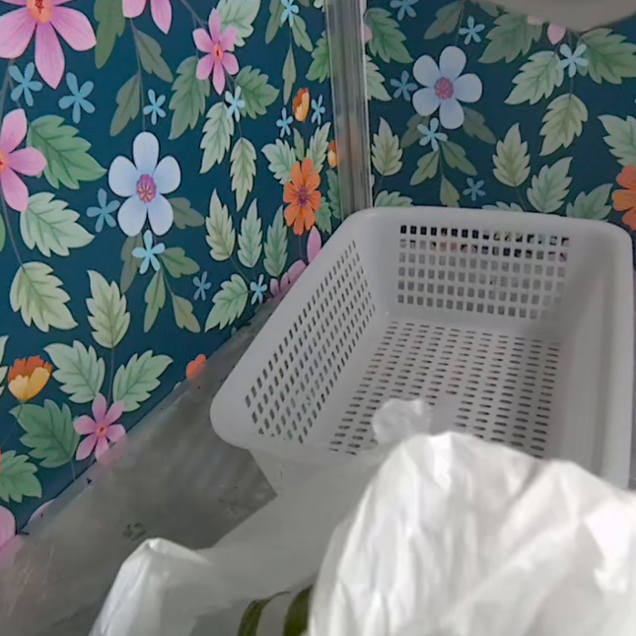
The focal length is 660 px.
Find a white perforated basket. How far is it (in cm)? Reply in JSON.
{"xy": [433, 336], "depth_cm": 69.3}
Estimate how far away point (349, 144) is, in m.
0.869
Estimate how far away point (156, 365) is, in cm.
65.0
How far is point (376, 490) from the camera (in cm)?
10.8
